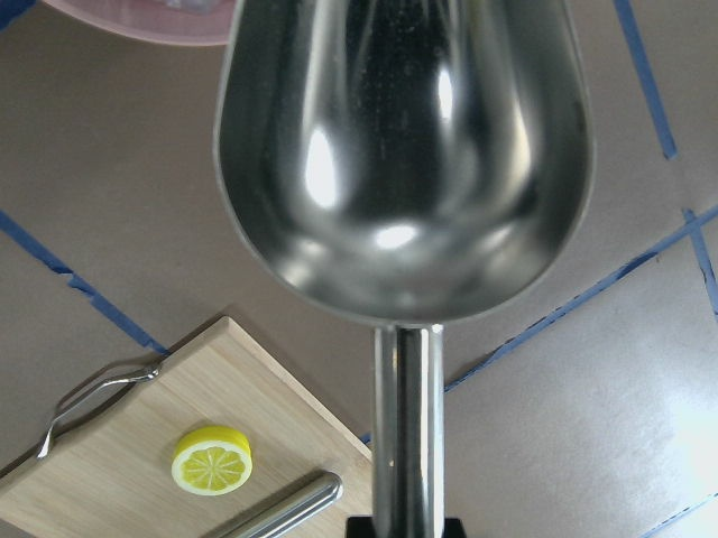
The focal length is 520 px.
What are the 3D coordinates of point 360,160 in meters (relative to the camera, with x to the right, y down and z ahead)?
(0.000, -0.025, 0.123)

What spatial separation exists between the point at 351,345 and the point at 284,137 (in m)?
0.30

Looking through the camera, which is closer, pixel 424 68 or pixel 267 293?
pixel 424 68

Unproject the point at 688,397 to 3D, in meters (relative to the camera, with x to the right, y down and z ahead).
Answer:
(0.340, 0.135, 0.536)

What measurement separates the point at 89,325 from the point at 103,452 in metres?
0.10

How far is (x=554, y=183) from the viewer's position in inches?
5.12

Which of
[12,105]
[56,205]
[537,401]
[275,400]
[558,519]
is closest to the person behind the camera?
[12,105]

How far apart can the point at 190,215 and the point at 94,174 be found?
60 millimetres

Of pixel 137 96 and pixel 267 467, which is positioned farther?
pixel 267 467

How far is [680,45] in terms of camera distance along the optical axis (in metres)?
0.36

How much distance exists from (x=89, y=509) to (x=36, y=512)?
1.47 inches

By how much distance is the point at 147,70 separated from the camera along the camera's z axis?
29.3 centimetres

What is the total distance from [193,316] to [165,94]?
15.3cm

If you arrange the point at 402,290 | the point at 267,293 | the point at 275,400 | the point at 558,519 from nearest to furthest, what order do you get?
the point at 402,290 → the point at 267,293 → the point at 275,400 → the point at 558,519

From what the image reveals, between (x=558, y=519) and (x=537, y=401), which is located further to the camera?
(x=558, y=519)

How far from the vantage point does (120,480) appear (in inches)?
15.77

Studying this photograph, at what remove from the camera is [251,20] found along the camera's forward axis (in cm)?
13.0

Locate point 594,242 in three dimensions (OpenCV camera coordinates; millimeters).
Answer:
(188, -20, 418)

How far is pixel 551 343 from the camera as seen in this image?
0.46m

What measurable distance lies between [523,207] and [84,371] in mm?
351

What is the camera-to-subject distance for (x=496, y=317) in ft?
1.42

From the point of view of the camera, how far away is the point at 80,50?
28.1 centimetres

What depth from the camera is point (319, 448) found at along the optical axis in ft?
1.42
